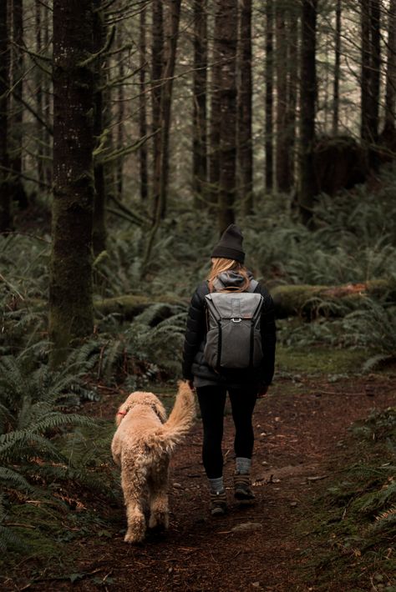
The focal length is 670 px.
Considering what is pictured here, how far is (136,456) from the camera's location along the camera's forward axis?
4523mm

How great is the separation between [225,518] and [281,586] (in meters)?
1.36

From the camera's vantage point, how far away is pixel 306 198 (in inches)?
724

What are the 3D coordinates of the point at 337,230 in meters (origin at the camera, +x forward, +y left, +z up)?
(18.23, -3.78, 1.78)

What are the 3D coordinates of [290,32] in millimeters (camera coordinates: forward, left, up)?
(20969, -2886, 8241)

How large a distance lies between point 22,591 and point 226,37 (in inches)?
422

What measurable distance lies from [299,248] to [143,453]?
12153 mm

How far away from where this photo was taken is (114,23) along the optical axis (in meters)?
8.71

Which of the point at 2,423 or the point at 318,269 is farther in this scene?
the point at 318,269

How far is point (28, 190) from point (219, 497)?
67.2ft

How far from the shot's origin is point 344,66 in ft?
105

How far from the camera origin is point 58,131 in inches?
311

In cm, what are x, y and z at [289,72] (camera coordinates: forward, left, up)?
(2217, -302, 742)

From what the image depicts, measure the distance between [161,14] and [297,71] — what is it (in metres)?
7.83

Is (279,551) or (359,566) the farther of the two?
(279,551)

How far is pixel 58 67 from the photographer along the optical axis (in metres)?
7.73

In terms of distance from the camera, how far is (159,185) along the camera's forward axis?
14.0 metres

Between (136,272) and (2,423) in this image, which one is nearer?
(2,423)

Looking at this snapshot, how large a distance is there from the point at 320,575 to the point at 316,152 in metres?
19.2

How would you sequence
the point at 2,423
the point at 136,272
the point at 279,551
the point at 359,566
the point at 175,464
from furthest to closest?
the point at 136,272 → the point at 175,464 → the point at 2,423 → the point at 279,551 → the point at 359,566

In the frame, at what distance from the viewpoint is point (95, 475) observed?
17.6ft

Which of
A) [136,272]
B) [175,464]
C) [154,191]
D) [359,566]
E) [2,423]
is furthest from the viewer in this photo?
[154,191]

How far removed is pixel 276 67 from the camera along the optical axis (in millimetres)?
21547
